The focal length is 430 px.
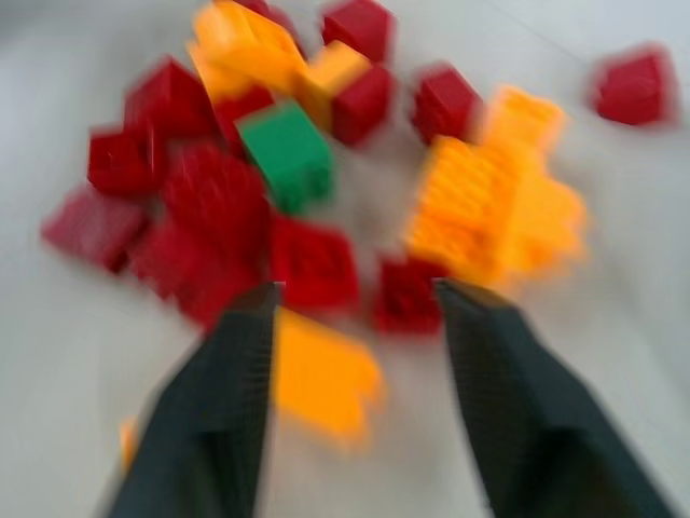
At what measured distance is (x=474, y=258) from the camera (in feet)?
0.513

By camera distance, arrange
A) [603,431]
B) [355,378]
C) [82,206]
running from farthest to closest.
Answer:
[82,206]
[355,378]
[603,431]

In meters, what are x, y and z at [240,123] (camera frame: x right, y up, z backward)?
(-0.044, 0.060, -0.190)

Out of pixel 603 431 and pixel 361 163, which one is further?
pixel 361 163

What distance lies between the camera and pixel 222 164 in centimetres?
17.5

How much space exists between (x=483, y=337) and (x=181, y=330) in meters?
0.133

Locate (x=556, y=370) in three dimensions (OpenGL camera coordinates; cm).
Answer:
(3.4, -1.7, -6.5)

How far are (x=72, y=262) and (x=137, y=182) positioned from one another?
4.5 centimetres

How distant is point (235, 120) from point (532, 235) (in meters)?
0.137

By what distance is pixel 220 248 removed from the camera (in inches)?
6.57

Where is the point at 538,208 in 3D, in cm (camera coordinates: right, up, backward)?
(7.5, 1.9, -15.9)

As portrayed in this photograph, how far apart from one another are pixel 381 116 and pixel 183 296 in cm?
12.6

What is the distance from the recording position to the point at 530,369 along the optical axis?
0.212 feet

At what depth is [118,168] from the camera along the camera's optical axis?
18.3cm

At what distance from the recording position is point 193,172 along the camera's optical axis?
172 millimetres

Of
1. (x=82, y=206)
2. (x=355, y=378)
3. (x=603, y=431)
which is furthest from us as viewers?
(x=82, y=206)

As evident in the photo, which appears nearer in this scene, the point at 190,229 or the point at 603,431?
the point at 603,431

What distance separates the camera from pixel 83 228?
17.5cm

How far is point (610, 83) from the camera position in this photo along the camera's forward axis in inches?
8.34

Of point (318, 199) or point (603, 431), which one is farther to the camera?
point (318, 199)

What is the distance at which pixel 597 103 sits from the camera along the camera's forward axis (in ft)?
0.710

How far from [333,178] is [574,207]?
9.9 centimetres

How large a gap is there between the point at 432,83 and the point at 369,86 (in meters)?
0.030
